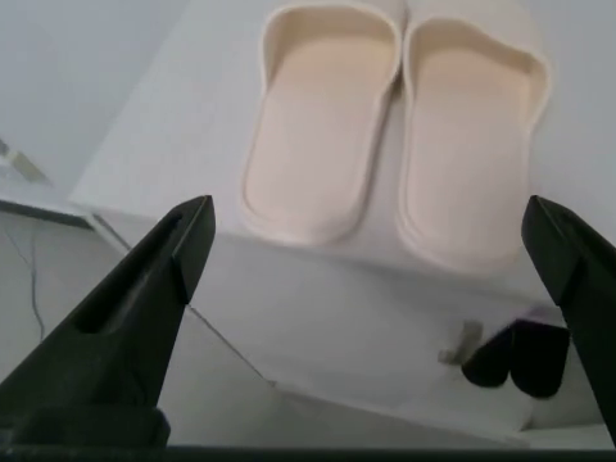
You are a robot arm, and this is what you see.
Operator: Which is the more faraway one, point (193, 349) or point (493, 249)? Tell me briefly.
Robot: point (193, 349)
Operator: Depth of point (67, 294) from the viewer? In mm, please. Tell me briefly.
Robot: Roughly 1087 millimetres.
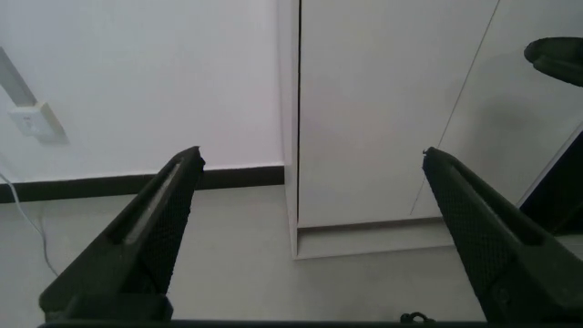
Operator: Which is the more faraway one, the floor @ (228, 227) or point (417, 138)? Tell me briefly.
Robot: the floor @ (228, 227)
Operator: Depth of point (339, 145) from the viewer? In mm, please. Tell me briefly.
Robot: Roughly 468 millimetres.
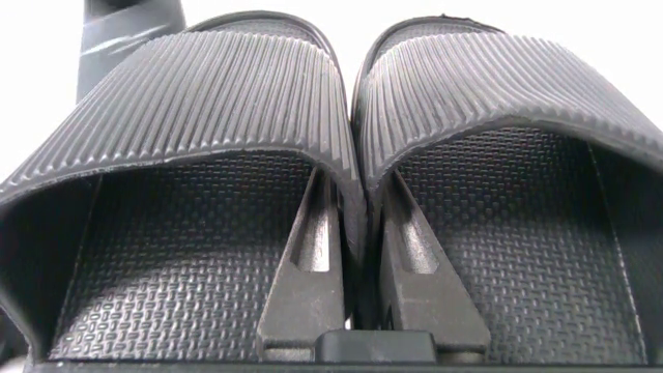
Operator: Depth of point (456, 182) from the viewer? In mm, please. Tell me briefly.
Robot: Roughly 124 millimetres.
